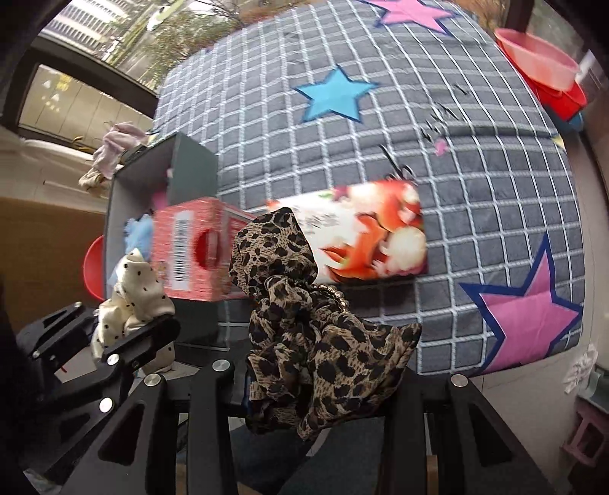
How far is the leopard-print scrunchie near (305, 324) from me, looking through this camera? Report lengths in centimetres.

About 8.6 cm.

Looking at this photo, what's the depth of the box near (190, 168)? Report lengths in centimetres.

28.4 cm.

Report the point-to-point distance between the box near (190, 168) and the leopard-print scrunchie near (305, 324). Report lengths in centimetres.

They're about 29.9 cm apart.

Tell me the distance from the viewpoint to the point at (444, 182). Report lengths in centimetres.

About 24.4 cm.

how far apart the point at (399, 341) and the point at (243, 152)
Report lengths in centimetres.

They're about 35.7 cm apart.

